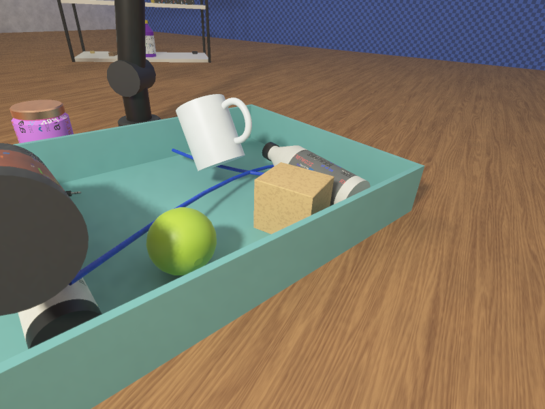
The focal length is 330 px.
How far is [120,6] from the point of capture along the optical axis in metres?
0.606

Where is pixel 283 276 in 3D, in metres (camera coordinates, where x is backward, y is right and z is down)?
(-0.346, 0.012, 0.075)

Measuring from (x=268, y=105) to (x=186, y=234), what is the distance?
0.768m

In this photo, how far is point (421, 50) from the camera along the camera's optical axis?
2.251m

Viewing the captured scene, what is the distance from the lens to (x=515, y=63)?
6.691ft

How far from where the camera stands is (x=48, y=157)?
50.7cm

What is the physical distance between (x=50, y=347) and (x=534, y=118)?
1.281 m

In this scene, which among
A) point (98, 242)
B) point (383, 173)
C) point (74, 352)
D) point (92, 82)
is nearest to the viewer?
point (74, 352)

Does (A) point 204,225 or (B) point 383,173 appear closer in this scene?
(A) point 204,225

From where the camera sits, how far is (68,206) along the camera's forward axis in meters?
0.215

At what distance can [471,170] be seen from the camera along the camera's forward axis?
655mm

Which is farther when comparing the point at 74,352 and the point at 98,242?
the point at 98,242

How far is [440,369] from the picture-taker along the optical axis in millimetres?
285

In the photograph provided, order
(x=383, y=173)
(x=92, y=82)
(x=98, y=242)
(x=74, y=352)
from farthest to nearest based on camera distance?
(x=92, y=82)
(x=383, y=173)
(x=98, y=242)
(x=74, y=352)

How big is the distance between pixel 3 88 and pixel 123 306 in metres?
1.207

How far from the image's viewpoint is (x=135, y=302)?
0.237 meters

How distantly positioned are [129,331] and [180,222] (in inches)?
4.53

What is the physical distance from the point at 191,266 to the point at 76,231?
131 mm

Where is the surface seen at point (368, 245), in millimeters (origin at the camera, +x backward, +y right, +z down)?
(-431, 125, 52)

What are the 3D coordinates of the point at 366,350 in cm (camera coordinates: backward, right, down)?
(-29.8, 8.4, 13.0)

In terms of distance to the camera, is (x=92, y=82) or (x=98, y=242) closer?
(x=98, y=242)

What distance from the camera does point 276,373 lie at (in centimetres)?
27.5

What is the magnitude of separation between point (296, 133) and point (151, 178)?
0.277 meters
